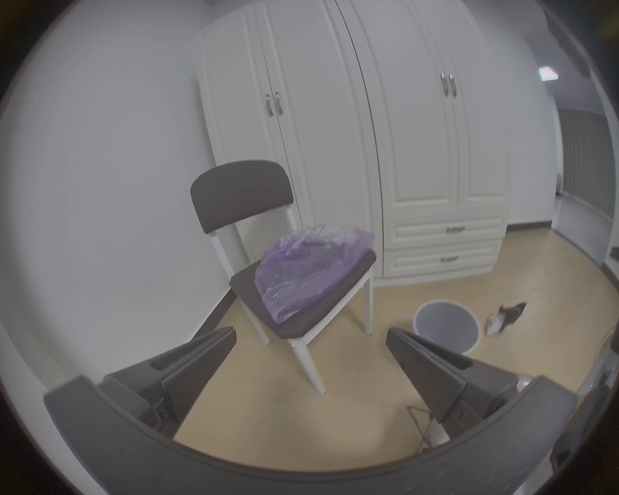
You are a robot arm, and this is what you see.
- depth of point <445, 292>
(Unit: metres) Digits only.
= 0.768
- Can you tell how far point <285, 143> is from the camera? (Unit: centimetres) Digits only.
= 67.4
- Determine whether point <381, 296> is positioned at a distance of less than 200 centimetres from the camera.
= yep
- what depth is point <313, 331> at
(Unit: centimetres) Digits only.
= 36.8
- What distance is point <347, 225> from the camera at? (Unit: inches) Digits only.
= 31.7
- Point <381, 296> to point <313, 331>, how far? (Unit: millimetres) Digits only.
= 664
